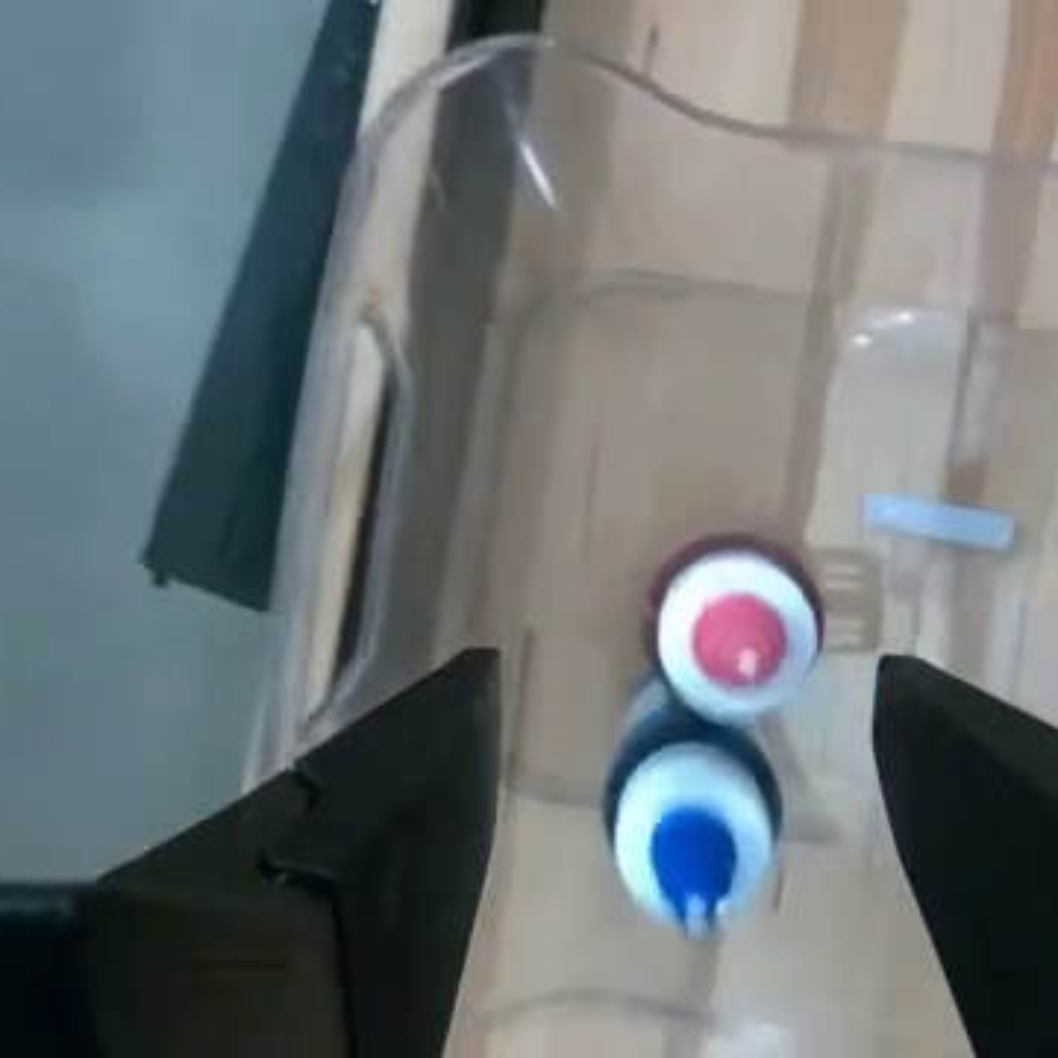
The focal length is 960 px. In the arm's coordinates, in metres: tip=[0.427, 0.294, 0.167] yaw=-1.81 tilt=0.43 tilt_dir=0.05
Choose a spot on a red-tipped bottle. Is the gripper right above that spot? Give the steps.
Red-tipped bottle: at (736, 636)
Where the gripper would land: (723, 667)
Error right in the picture ~ 0.002 m
Error up in the picture ~ 0.005 m
Picture right, in the arm's axes = (cos(yaw), sin(yaw)) = (cos(-1.81), sin(-1.81)) = (-0.237, -0.972)
Picture up, in the arm's axes = (-sin(yaw), cos(yaw)) = (0.972, -0.237)
Move = error right * picture right + error up * picture up = 0.002 * (-0.237, -0.972) + 0.005 * (0.972, -0.237) = (0.004, -0.003) m
Goal = tip + move = (0.427, 0.294) + (0.004, -0.003) = (0.431, 0.291) m
Length of the move = sqrt(0.004**2 + (-0.003)**2) = 0.005 m
Lined up (within 0.02 m)? 0.005 < 0.02, so yes
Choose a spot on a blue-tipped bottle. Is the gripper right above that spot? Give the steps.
Blue-tipped bottle: at (686, 824)
Where the gripper would land: (723, 667)
Error right in the picture ~ -0.007 m
Error up in the picture ~ -0.026 m
Picture right, in the arm's axes = (cos(yaw), sin(yaw)) = (cos(-1.81), sin(-1.81)) = (-0.237, -0.972)
Picture up, in the arm's axes = (-sin(yaw), cos(yaw)) = (0.972, -0.237)
Move = error right * picture right + error up * picture up = -0.007 * (-0.237, -0.972) + (-0.026) * (0.972, -0.237) = (-0.024, 0.013) m
Goal = tip + move = (0.427, 0.294) + (-0.024, 0.013) = (0.403, 0.307) m
Length of the move = sqrt((-0.024)**2 + 0.013**2) = 0.027 m
Lined up (within 0.02 m)? 0.027 >= 0.02, so no
